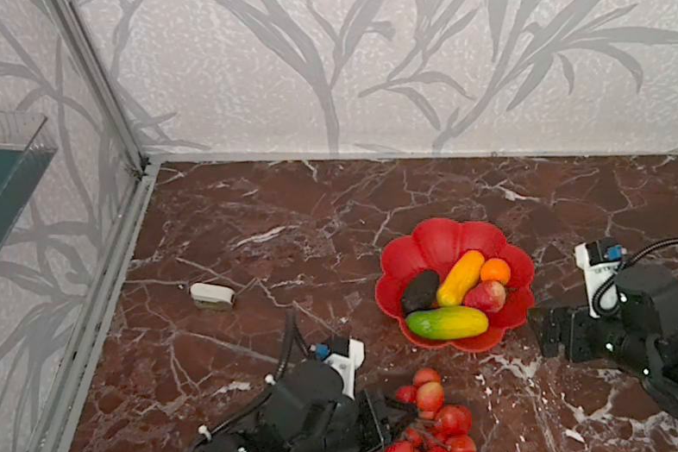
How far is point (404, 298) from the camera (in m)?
0.98
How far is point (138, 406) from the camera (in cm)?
92.5
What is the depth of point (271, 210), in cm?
116.2
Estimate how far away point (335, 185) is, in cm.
120.1
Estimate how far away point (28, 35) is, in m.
0.94
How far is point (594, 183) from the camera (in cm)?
120.4
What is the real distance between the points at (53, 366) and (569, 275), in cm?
85.0
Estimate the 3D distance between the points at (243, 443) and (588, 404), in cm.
51.7
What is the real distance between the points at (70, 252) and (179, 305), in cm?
21.1
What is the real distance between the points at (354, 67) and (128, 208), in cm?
51.5
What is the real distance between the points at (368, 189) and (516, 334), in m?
0.39
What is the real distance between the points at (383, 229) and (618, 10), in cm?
54.1
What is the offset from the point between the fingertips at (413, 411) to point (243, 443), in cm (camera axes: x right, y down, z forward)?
-17.3, -2.1, -17.3
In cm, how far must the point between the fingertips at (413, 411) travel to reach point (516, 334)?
25.1
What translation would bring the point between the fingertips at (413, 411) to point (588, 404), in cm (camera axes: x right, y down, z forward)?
25.6, 2.5, 11.1
